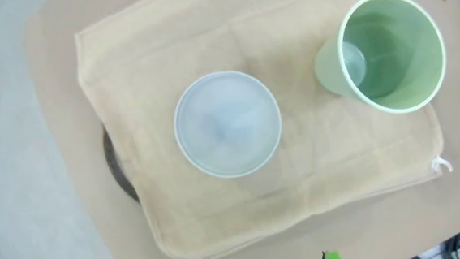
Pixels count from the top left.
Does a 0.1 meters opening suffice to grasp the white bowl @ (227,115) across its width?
nope
